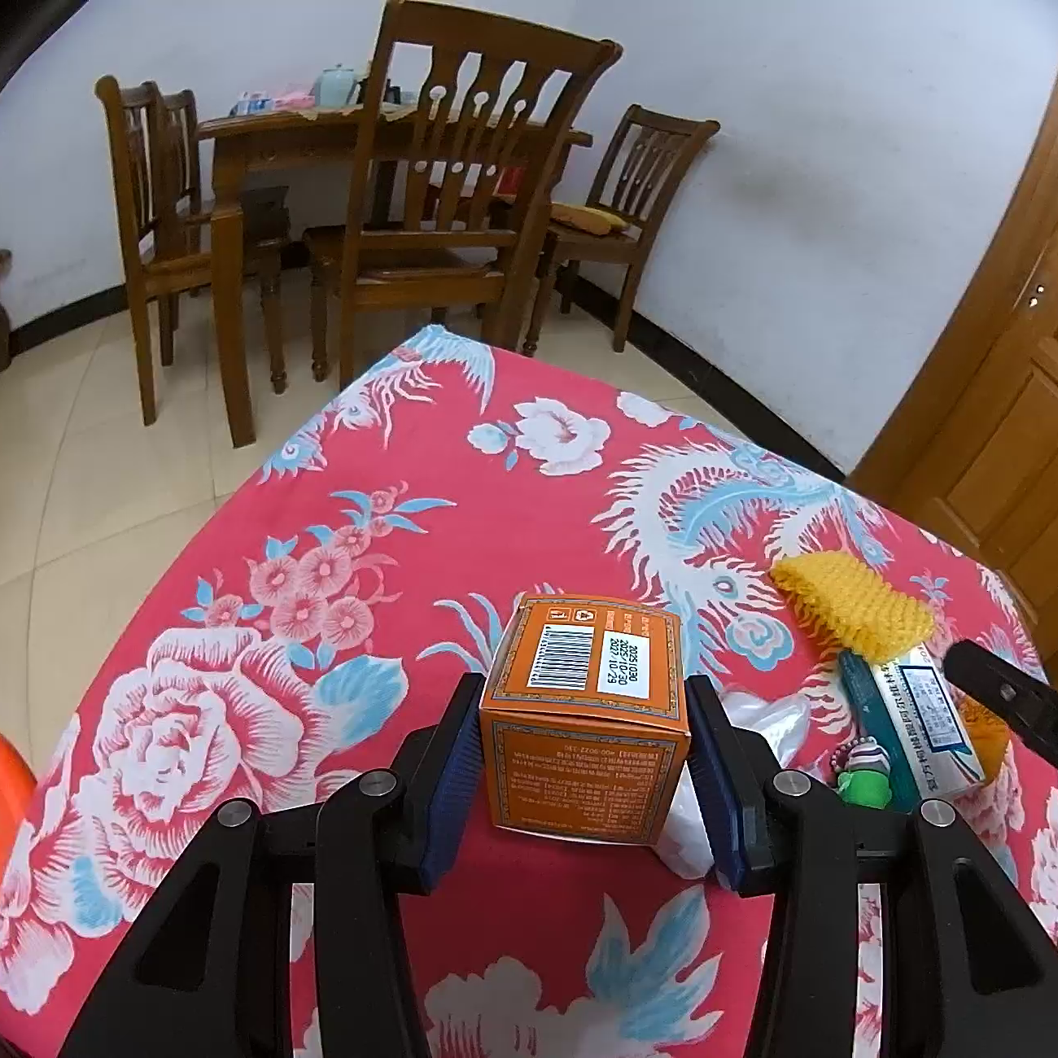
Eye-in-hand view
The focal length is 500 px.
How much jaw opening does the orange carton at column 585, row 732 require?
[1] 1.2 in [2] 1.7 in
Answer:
[2] 1.7 in
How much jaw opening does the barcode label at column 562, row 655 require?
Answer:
0.5 in
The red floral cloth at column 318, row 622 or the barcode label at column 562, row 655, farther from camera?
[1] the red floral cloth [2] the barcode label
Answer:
[1] the red floral cloth
